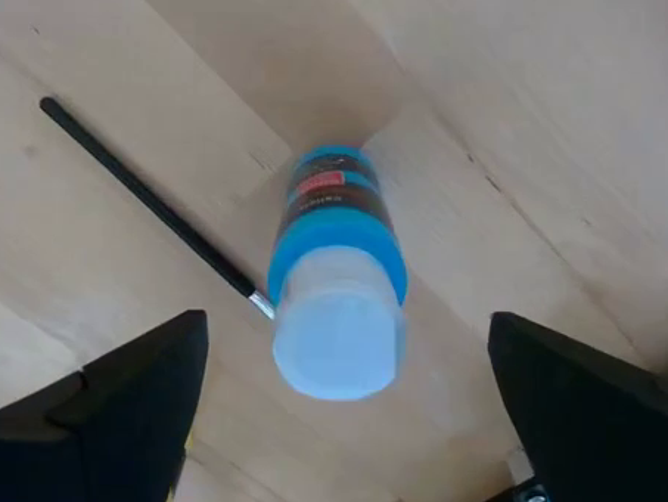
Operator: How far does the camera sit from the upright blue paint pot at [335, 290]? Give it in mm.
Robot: ~91 millimeters
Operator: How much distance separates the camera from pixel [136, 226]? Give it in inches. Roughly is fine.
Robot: ~7 inches
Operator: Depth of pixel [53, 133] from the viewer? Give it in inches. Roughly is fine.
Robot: ~7 inches
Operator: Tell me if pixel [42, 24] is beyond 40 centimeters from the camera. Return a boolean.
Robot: false
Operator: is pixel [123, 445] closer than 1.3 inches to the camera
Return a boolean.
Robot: false
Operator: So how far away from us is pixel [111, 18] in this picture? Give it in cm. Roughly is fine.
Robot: ~16 centimeters
